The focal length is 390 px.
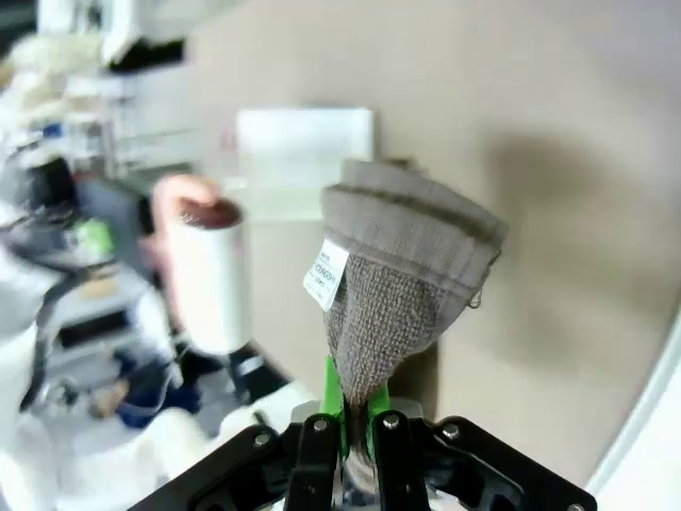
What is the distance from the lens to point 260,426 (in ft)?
0.321

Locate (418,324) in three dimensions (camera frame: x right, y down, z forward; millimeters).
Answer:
(24, 19, 119)

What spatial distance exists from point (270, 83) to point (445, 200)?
0.407 m

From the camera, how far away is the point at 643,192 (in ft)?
0.593

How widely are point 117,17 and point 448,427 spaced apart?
64.93 inches

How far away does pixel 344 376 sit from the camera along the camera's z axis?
121 mm

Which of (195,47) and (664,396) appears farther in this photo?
(195,47)

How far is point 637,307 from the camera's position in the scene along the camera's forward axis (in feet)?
0.651

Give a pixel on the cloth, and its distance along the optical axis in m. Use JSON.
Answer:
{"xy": [399, 279], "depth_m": 0.117}

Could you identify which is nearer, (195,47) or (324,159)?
(324,159)

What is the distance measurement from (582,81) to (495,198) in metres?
0.108

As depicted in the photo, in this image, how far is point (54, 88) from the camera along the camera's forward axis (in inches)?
103.49

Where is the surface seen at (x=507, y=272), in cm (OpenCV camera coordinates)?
(12.6, 0.6, 27.6)

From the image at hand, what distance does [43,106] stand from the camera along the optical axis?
2.624 metres

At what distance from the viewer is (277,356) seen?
0.655 m

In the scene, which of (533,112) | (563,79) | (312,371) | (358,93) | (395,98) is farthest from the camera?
(312,371)

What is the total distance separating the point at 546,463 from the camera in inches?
10.92

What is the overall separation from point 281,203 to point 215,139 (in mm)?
325
